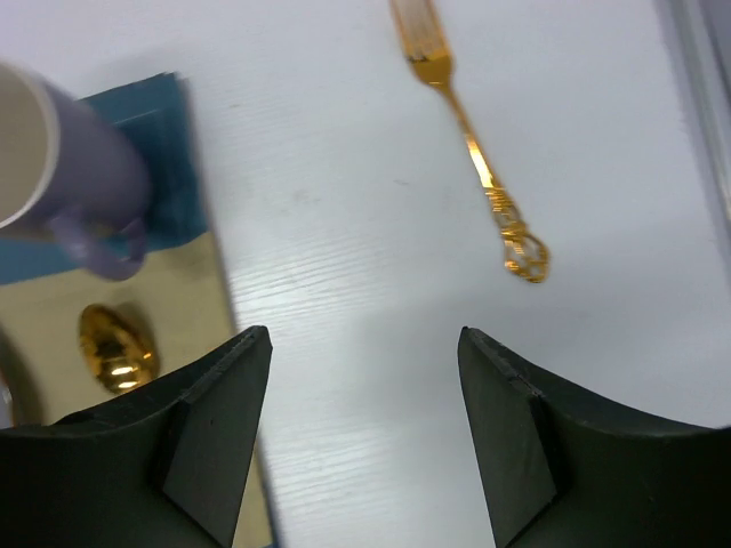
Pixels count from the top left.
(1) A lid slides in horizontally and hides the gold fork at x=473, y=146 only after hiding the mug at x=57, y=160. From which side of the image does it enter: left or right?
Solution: left
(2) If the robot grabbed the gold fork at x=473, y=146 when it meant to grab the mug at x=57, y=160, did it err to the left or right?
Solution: right
